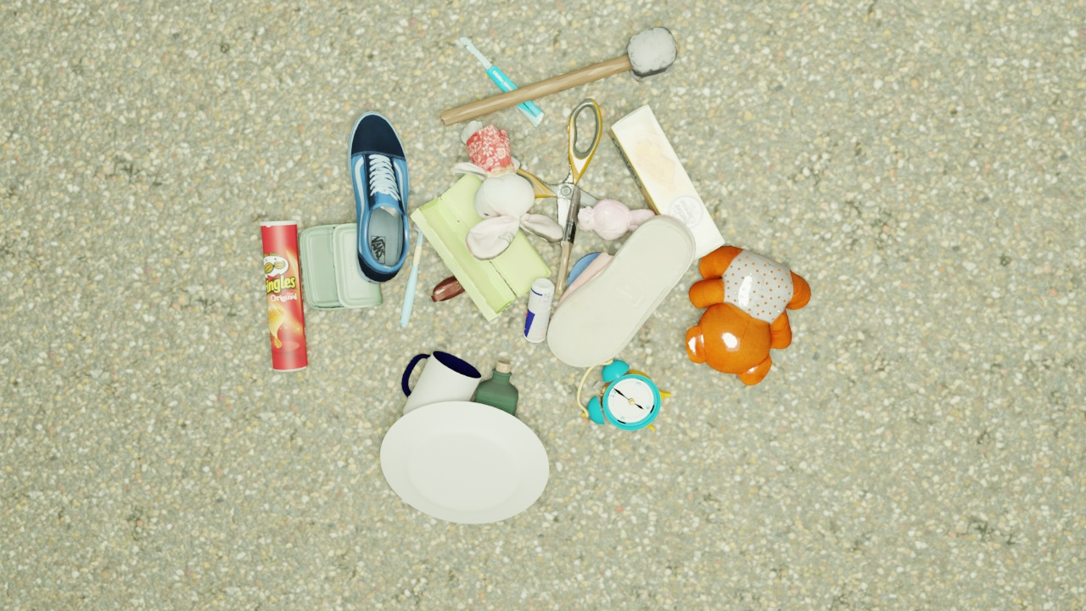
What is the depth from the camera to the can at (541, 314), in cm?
109.5
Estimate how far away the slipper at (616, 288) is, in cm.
105.6
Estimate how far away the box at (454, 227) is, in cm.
109.9
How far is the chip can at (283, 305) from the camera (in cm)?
112.2
